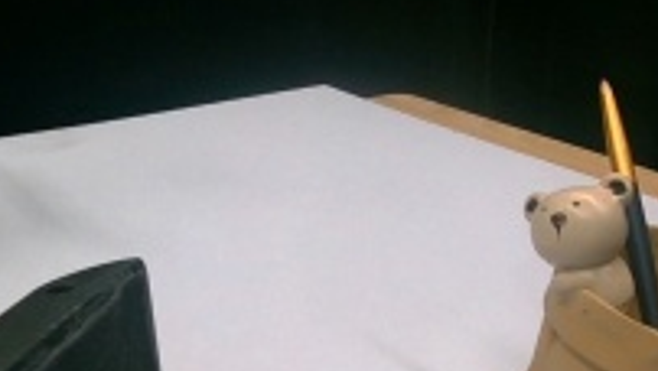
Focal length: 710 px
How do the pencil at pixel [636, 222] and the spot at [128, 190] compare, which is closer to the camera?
The pencil at pixel [636, 222]
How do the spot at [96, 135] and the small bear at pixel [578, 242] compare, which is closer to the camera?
The small bear at pixel [578, 242]
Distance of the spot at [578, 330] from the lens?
19 centimetres
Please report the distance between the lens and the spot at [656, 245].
22 centimetres
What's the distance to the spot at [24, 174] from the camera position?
51 centimetres
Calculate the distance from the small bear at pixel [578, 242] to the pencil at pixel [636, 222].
3 centimetres
